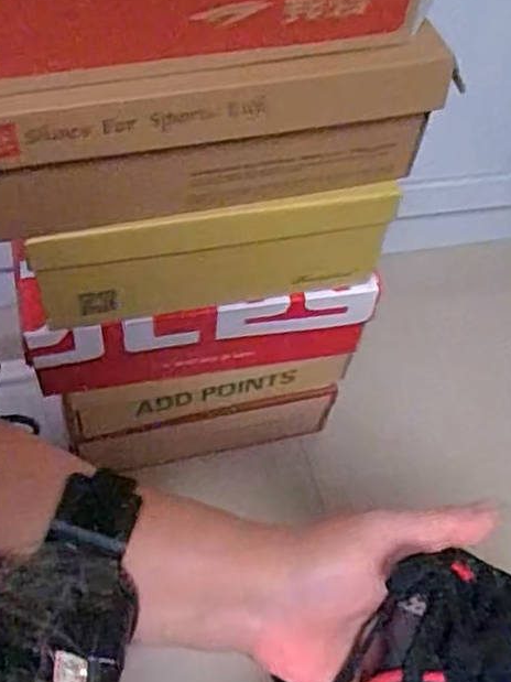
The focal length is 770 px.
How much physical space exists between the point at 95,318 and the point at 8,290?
405 mm

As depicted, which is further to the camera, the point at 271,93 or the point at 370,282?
the point at 370,282

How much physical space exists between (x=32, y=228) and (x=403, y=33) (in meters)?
0.29

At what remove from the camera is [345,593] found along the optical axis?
14.21 inches

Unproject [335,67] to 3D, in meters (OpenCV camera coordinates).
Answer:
(0.053, -0.183, 0.503)

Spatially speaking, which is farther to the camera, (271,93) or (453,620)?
(271,93)

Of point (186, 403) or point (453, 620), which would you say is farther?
point (186, 403)

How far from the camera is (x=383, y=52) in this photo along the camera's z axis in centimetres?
50.7

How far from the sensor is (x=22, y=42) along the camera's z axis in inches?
17.02

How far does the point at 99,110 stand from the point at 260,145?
0.396 feet

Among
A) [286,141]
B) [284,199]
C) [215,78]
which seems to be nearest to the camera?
[215,78]

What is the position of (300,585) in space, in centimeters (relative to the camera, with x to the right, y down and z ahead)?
(2.0, 11.0, 35.8)

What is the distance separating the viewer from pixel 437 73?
53.2 centimetres

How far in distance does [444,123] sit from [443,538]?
0.77 m

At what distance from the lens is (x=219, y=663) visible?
876 millimetres

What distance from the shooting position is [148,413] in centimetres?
84.5

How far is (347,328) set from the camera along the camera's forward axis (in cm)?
75.8

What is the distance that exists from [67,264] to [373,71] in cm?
26.8

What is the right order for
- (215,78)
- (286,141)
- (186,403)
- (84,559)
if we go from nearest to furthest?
(84,559)
(215,78)
(286,141)
(186,403)

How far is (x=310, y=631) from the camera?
1.199 feet

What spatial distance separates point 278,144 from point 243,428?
467 millimetres

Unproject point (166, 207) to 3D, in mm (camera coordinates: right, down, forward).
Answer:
(-67, -101, 568)

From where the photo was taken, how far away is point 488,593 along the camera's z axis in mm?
374
